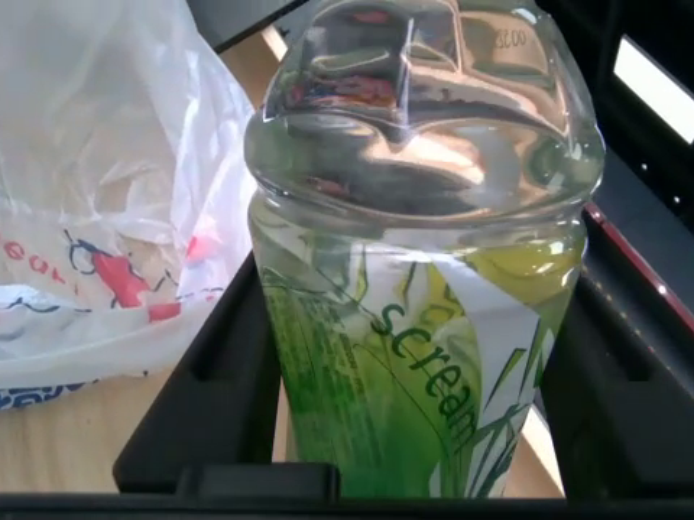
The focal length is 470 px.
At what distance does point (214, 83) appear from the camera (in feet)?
1.117

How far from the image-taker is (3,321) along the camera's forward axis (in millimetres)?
183

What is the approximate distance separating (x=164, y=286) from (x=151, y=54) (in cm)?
15.8

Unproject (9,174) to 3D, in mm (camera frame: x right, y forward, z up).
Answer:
(-218, 314, 56)

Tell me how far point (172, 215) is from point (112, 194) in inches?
2.73

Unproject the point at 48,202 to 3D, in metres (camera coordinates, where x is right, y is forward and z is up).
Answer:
(-0.204, 0.331, 0.039)

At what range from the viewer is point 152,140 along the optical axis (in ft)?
1.156

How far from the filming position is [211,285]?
11.80 inches

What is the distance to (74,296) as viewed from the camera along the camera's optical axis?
0.296 meters

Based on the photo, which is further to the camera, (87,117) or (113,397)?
(87,117)

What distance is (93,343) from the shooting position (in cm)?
21.3

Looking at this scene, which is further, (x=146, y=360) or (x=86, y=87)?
(x=86, y=87)

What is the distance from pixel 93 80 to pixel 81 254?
120 mm

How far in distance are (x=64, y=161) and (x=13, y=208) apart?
6.8 centimetres

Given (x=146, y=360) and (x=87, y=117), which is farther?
(x=87, y=117)

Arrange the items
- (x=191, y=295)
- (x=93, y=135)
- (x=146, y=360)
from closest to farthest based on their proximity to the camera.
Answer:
(x=146, y=360) → (x=191, y=295) → (x=93, y=135)

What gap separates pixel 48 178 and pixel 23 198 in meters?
0.032

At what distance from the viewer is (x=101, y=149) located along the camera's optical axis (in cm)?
36.2

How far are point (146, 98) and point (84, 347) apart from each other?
202mm

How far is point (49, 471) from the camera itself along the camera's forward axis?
0.716ft

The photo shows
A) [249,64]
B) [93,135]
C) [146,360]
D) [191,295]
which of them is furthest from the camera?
[249,64]

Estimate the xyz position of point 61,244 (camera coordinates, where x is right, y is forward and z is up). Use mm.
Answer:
(-188, 319, 10)

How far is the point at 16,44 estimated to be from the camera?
29.4cm
